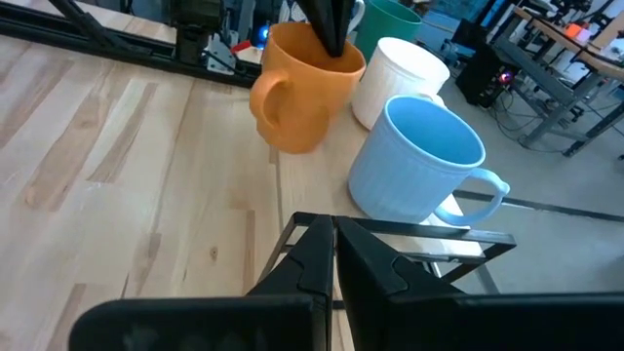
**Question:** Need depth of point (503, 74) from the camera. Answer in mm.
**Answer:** I'd estimate 3084 mm.

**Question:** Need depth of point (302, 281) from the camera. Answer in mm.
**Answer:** I'd estimate 63 mm.

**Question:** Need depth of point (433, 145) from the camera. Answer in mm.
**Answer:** I'd estimate 283 mm.

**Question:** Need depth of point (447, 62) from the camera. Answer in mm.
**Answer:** I'd estimate 3817 mm.

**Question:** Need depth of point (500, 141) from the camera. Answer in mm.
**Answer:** I'd estimate 2851 mm.

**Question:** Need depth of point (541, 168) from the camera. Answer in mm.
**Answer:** I'd estimate 2741 mm.

